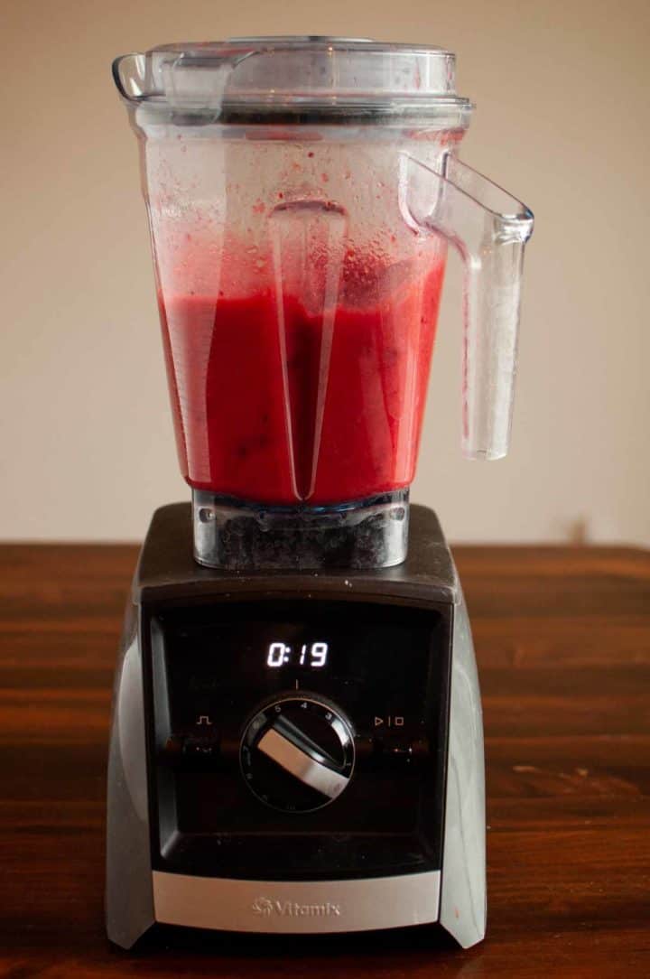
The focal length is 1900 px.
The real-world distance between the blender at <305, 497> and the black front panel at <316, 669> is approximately 8.4 centimetres.
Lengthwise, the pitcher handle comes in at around 14.2 centimetres.
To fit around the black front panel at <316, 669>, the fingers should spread 14.3 centimetres.
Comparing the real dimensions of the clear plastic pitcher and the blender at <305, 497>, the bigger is the blender.
